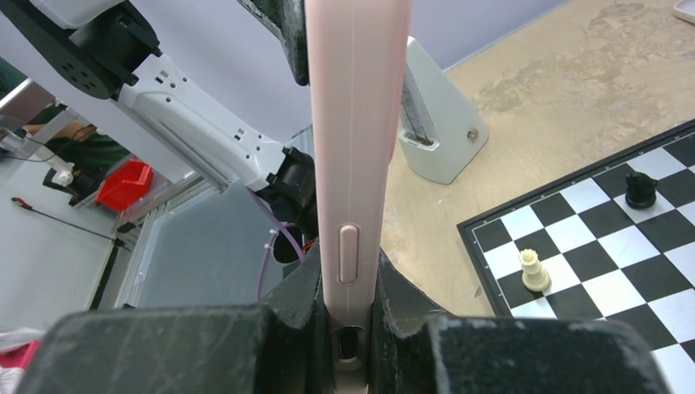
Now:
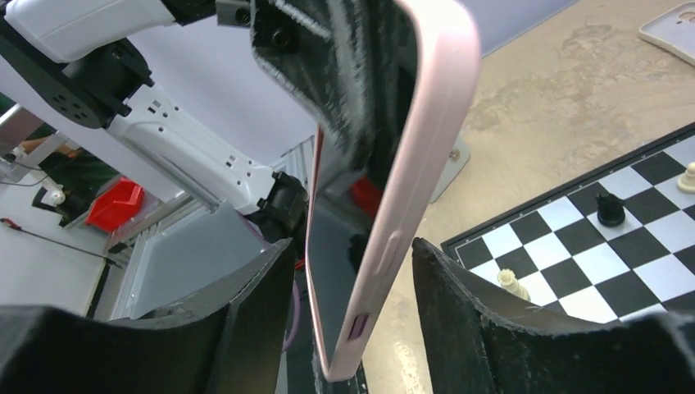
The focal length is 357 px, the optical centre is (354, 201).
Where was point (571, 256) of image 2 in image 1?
[596, 239]
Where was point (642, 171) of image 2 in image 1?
[674, 152]
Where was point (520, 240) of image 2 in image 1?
[542, 222]
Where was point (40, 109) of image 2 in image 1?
[51, 83]
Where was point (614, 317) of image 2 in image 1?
[642, 302]
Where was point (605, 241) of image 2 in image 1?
[633, 224]
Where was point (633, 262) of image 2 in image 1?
[664, 245]
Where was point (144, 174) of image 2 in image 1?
[154, 153]
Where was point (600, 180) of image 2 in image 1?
[628, 162]
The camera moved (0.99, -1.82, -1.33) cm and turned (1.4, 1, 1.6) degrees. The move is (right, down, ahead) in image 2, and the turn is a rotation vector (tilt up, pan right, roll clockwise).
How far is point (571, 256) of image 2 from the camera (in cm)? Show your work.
Same point in image 1: (596, 239)
Lens distortion: small
Without the rotation = (596, 239) rotated by (-1.4, -1, -1.6) degrees = (589, 241)
Parallax in x = 589 − 571 = 18 px
Pixels from centre = 589 − 354 = 235 px
Depth = (focal length × move right − pixels from centre × move ahead) / parallax = (357 × 0.99 − 235 × (-1.33)) / 18 = (353.43 − (-312.55)) / 18 = 665.98 / 18 = 37.0 cm
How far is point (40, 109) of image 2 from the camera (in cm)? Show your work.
Same point in image 1: (51, 83)
Lens distortion: small
Without the rotation = (51, 83) rotated by (-1.4, -1, -1.6) degrees = (39, 100)
Parallax in y = 100 − 109 = -9 px, too small to triangulate
Estimated depth ≈ 78.0 cm
